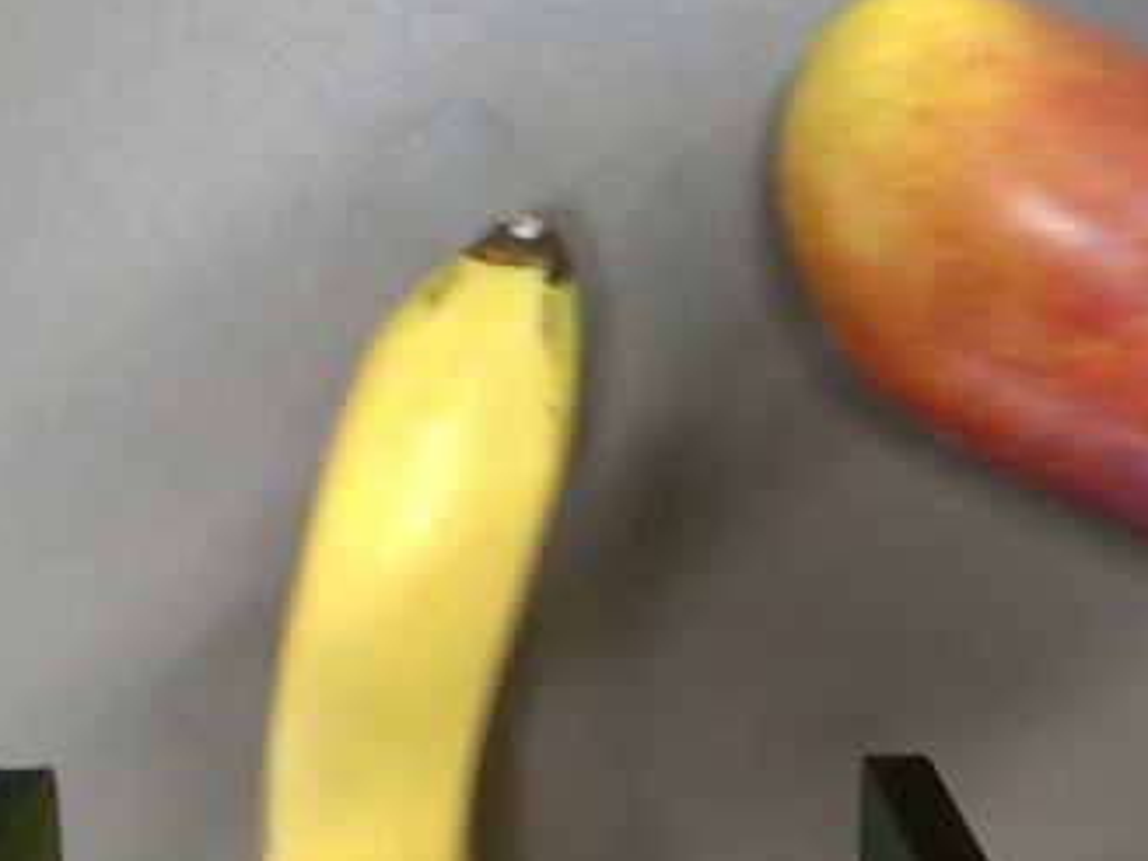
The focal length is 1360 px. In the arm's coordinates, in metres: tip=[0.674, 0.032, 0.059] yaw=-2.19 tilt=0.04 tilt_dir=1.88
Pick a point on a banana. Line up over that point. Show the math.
Banana: at (425, 631)
Where the gripper would land: (490, 671)
Gap right in the picture ≈ -0.009 m
Gap up in the picture ≈ 0.007 m
Picture right, in the arm's axes = (cos(yaw), sin(yaw)) = (cos(-2.19), sin(-2.19)) = (-0.580, -0.814)
Picture up, in the arm's axes = (-sin(yaw), cos(yaw)) = (0.814, -0.580)
Move = gap right × picture right + gap up × picture up = -0.009 × (-0.580, -0.814) + 0.007 × (0.814, -0.580) = (0.011, 0.003) m
Target = tip + move = (0.674, 0.032) + (0.011, 0.003) = (0.685, 0.035) m
Distance to move = √(0.011² + 0.003²) = 0.011 m
Lined up before the move (within 0.02 m)? 0.011 < 0.02, so yes
